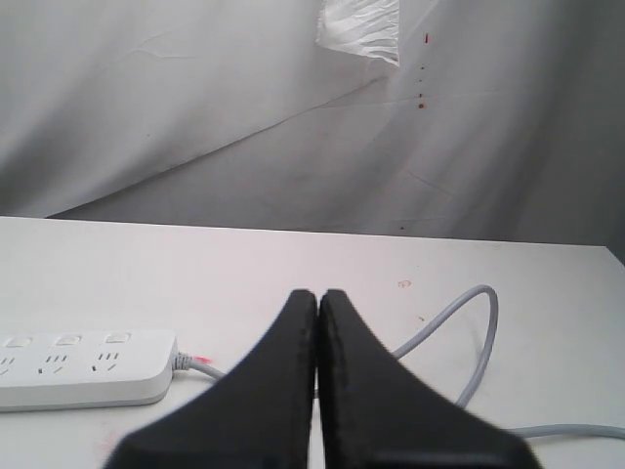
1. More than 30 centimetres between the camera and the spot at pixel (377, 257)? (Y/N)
Y
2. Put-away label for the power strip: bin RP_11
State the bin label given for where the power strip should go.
RP_11
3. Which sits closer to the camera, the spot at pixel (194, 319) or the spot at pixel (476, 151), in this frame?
the spot at pixel (194, 319)
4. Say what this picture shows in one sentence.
A dark gripper is held over a light table where a white power strip and its grey cord are lying in front of a grey sheet.
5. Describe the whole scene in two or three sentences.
A white power strip lies on a pale tabletop, with a grey cord running from it and looping off to the right. A dark gripper reaches in from the bottom of the view, covering part of the cord. Behind the table hangs a wrinkled grey sheet with a shiny patch near the top.
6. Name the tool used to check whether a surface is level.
A spirit level
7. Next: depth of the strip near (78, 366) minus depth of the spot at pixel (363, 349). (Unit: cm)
30.3 centimetres
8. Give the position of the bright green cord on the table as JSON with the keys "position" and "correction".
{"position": "running from the power strip towards the right side of the table", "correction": "the cord is grey, not bright green"}
